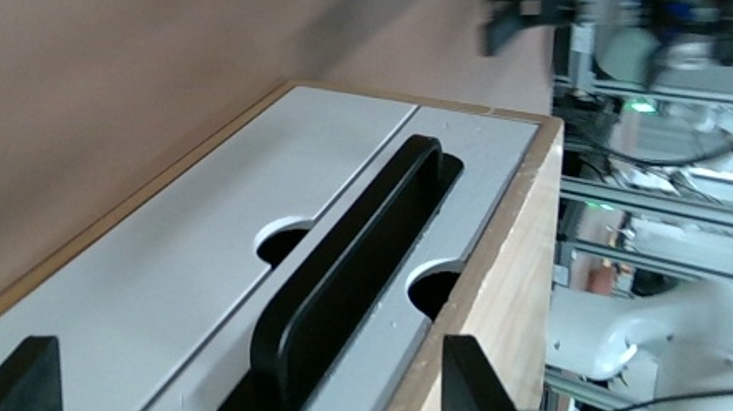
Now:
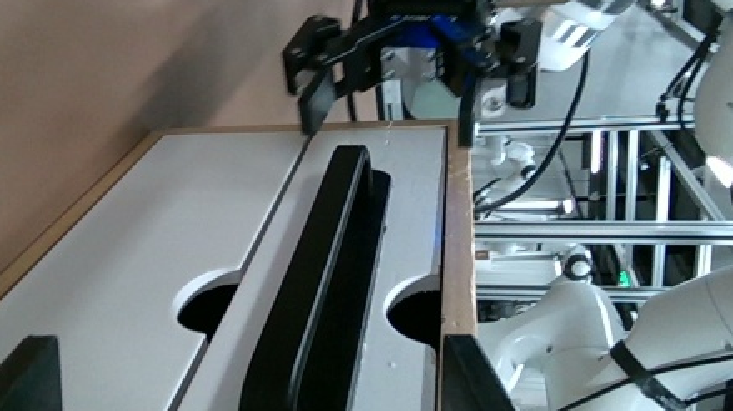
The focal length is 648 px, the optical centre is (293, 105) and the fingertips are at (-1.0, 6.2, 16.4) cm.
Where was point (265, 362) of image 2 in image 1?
[283, 299]
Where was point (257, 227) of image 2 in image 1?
[340, 186]
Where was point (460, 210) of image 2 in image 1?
[510, 209]
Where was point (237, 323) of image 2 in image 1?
[295, 263]
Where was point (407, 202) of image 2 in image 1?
[469, 191]
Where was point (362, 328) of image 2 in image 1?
[382, 290]
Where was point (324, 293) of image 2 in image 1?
[346, 259]
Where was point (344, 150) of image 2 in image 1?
[415, 139]
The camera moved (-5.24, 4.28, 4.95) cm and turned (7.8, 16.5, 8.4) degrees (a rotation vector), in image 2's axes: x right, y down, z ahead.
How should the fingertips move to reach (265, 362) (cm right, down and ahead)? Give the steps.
Same point in image 1: (283, 299)
Lens distortion: small
With the camera's turn undone = (283, 299) rotated by (-7.8, -16.5, -8.4) degrees = (124, 425)
Parallax in x = 124 - 265 = -141 px
Pixels from centre = 124 - 293 = -169 px
Depth = (focal length · move right - pixels from centre · move ahead) / parallax = (648 · (-5.24) - (-169) · 4.95) / (-141) = (-3395.52 - (-836.55)) / (-141) = -2558.97 / (-141) = 18.1 cm
Right of the camera = (x - centre x) · depth / focal length = (265 - 293) · 18.1 / 648 = -0.8 cm
Down from the camera = (y - centre y) · depth / focal length = (362 - 105) · 18.1 / 648 = 7.2 cm
From the fingertips = (right, down, depth) - fingertips = (-0.8, 7.2, 18.1) - (-1.0, 6.2, 16.4) = (0.2, 1.0, 1.7) cm
Between the fingers? no
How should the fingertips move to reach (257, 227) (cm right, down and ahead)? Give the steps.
Same point in image 1: (340, 186)
Lens distortion: small
With the camera's turn undone = (340, 186) rotated by (-7.8, -16.5, -8.4) degrees = (169, 286)
Parallax in x = 169 - 257 = -88 px
Pixels from centre = 169 - 293 = -124 px
Depth = (focal length · move right - pixels from centre · move ahead) / parallax = (648 · (-5.24) - (-124) · 4.95) / (-88) = (-3395.52 - (-613.8)) / (-88) = -2781.72 / (-88) = 31.6 cm
Right of the camera = (x - centre x) · depth / focal length = (257 - 293) · 31.6 / 648 = -1.8 cm
Down from the camera = (y - centre y) · depth / focal length = (227 - 105) · 31.6 / 648 = 5.9 cm
From the fingertips = (right, down, depth) - fingertips = (-1.8, 5.9, 31.6) - (-1.0, 6.2, 16.4) = (-0.8, -0.3, 15.2) cm
Between the fingers? no
